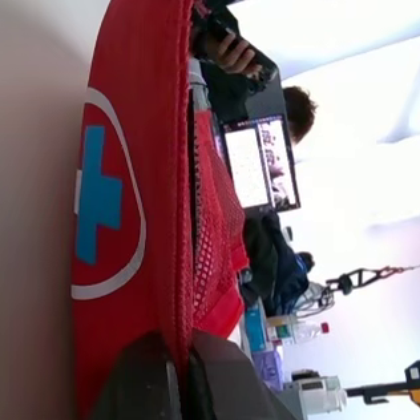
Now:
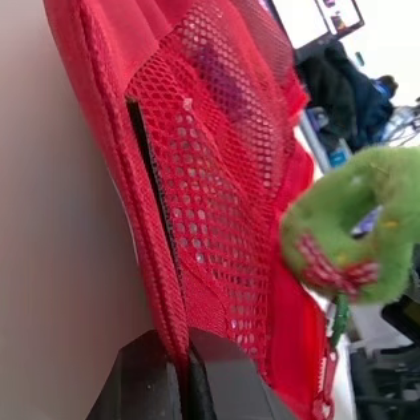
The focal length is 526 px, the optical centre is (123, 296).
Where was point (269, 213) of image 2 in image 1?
hidden
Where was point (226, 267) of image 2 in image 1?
out of view
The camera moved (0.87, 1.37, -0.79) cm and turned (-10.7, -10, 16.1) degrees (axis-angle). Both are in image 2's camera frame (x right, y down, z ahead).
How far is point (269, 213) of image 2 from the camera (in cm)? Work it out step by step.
Same point in image 1: hidden, so can't triangulate
Estimated depth ≈ 18.2 cm
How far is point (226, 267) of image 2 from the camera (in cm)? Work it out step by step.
Same point in image 1: out of view, so can't triangulate
Estimated depth ≈ 13.9 cm
